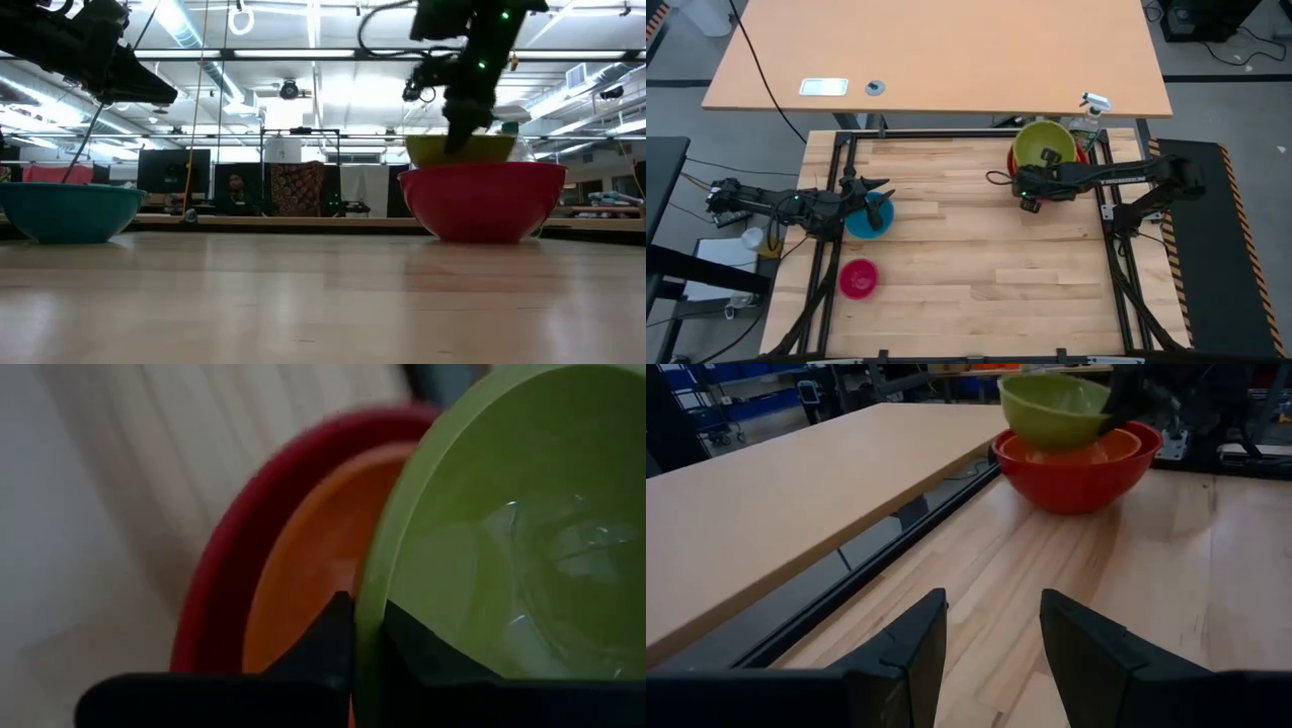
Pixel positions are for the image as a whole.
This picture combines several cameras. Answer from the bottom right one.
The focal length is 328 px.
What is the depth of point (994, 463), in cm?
80.8
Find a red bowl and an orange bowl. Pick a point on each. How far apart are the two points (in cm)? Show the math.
Red bowl: at (1075, 479), depth ≈ 45.6 cm
Orange bowl: at (1080, 455), depth ≈ 46.4 cm
Difference in the image plane ≈ 3.9 cm
Depth difference = 46.4 - 45.6 = 0.8 cm
Total distance = sqrt(difference in the image plane^2 + depth difference^2) = sqrt(3.9^2 + 0.8^2) = 4.0 cm
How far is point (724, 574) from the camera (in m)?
0.445
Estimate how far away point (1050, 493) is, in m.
0.494
